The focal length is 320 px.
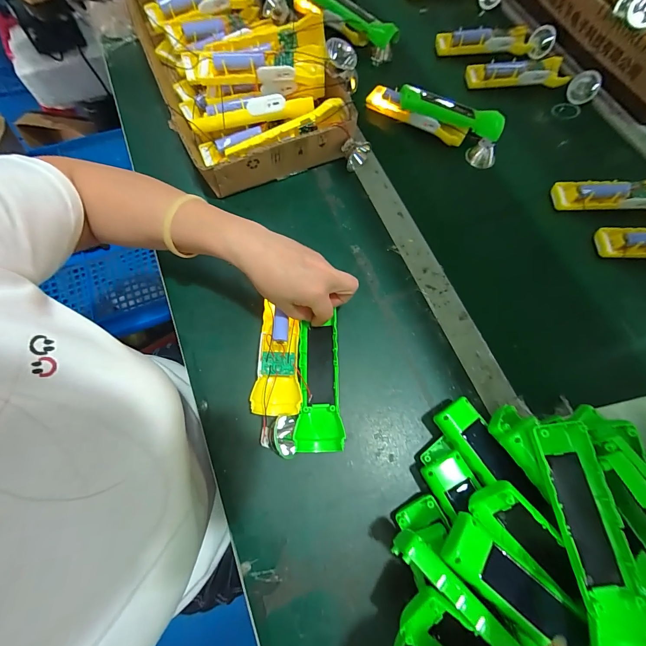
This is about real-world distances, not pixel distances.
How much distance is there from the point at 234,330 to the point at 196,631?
968 mm

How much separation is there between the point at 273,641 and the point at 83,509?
8.74 inches

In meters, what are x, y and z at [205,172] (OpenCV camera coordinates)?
(-0.146, -0.187, 0.398)

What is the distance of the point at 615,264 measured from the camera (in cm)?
43.7

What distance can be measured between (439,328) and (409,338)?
40mm

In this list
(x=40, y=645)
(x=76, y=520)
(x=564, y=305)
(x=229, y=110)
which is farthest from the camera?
(x=564, y=305)

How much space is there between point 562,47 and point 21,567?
91.7 cm

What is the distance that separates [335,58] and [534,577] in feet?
1.95

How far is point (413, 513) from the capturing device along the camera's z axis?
315mm

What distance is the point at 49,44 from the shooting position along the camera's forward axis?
2.485 ft

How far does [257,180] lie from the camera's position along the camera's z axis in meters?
0.44

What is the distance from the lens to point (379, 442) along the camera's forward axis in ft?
1.14

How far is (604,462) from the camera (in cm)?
24.6

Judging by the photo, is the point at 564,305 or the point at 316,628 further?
the point at 564,305

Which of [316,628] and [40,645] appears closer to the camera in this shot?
[40,645]

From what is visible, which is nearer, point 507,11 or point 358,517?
point 358,517

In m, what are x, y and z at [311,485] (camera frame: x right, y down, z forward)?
(-0.012, 0.167, 0.330)

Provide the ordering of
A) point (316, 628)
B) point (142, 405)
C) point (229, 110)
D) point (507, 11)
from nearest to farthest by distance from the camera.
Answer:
point (142, 405) < point (316, 628) < point (229, 110) < point (507, 11)

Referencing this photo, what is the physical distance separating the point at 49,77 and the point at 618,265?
124.8cm

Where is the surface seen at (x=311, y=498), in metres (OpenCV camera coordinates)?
(-0.012, 0.178, 0.325)

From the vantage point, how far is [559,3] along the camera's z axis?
22.27 inches

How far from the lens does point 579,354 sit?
470 millimetres

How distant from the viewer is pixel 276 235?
0.31m
